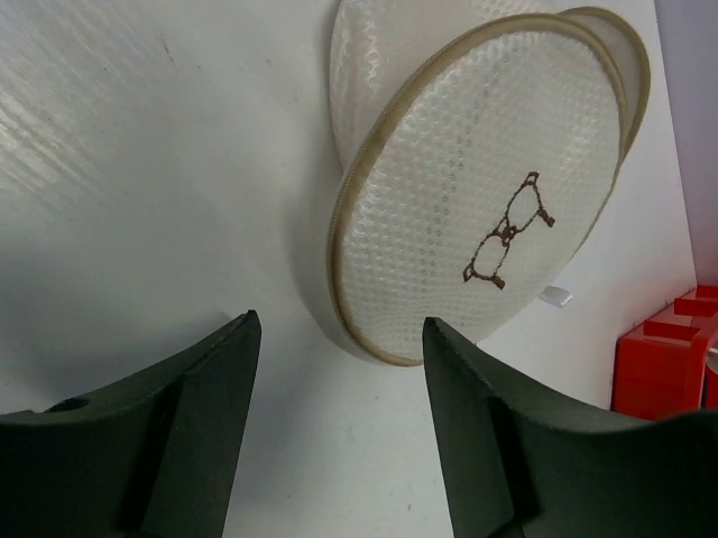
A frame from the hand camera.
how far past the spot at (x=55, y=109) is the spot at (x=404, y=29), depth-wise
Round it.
3 in behind.

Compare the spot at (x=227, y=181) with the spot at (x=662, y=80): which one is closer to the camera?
Looks like the spot at (x=227, y=181).

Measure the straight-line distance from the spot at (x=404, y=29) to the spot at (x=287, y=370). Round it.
About 6 in, straight-line.

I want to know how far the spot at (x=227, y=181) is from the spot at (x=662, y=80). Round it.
I get 21 in.

